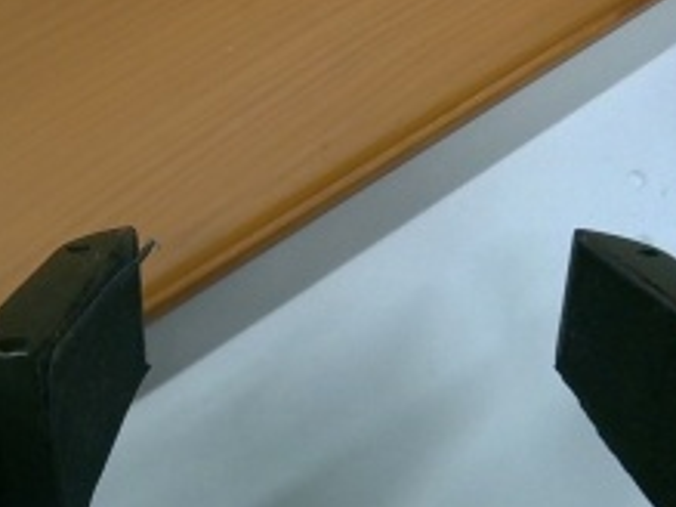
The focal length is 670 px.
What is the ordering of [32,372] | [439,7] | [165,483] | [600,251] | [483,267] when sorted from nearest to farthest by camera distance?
[32,372], [600,251], [165,483], [483,267], [439,7]

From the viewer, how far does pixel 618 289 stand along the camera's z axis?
89 millimetres

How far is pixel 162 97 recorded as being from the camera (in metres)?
0.142

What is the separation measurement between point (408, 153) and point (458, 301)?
0.031 m

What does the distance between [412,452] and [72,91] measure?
0.102 meters

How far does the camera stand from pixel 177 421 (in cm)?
12.1

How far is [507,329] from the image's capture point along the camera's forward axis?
0.441 ft

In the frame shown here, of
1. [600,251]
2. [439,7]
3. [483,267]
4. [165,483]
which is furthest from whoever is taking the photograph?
[439,7]

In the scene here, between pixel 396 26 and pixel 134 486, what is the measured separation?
4.45 inches

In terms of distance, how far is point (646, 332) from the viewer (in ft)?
0.274

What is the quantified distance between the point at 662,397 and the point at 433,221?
0.218 feet

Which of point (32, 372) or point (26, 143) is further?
point (26, 143)

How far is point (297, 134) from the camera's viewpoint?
0.142 metres

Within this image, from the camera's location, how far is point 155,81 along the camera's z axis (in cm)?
14.3

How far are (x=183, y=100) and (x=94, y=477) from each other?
3.50 inches

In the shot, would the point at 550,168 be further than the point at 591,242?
Yes

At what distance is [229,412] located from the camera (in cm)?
12.2

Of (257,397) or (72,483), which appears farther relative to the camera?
(257,397)

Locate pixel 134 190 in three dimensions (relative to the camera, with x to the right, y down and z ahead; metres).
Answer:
(-0.042, -0.013, 0.134)

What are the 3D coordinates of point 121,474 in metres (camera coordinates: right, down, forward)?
(-0.039, 0.039, 0.117)

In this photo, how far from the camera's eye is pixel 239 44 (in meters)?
0.149

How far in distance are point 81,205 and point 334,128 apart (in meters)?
0.055

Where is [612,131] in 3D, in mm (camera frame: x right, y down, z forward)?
(61, -27, 154)
